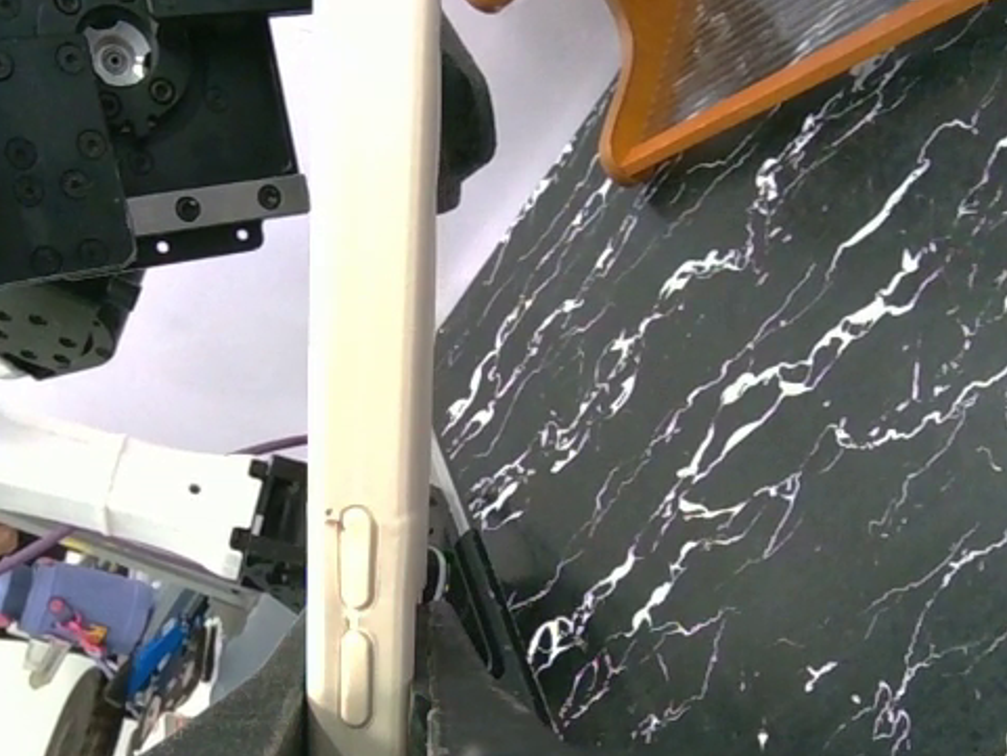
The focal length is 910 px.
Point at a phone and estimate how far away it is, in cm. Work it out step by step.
Position in the image: (371, 170)
Endpoints: (308, 489), (427, 491)
Size in pixels = sqrt((427 - 308)^2 + (491 - 489)^2) = 119 px
Real size ≈ 1.2 cm
Depth = focal length * real size / size in pixels = 910 * 1.2 / 119 = 9.2 cm
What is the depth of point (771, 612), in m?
0.387
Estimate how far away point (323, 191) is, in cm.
8.7
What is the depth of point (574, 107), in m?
0.728
